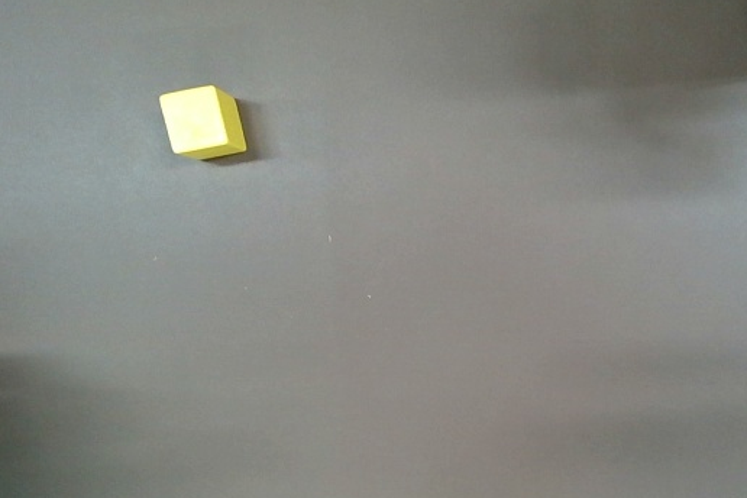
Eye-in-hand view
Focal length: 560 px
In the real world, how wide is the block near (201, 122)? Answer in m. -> 0.066 meters
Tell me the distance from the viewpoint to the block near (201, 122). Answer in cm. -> 47.4 centimeters
